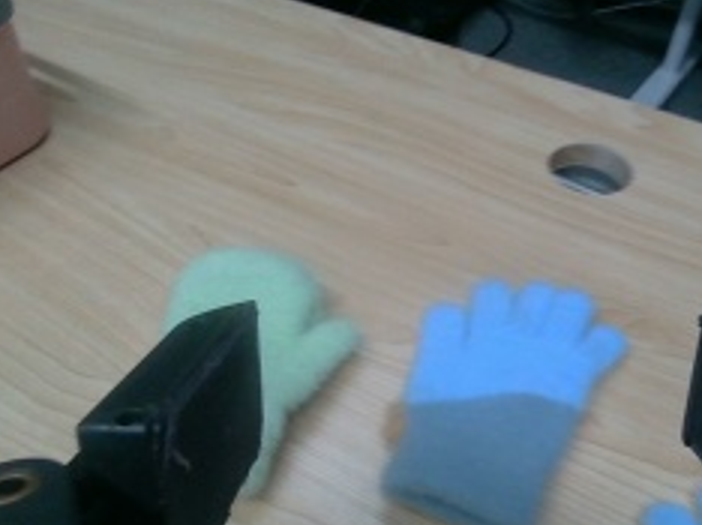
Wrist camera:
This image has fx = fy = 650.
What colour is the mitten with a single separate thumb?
Light green

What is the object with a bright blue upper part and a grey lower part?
It is a glove with separate fingers.

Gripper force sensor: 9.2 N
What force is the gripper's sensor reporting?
9.2 N

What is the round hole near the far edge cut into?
The round hole is in the wooden tabletop.

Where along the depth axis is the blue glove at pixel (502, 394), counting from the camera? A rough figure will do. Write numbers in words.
Ten inches.

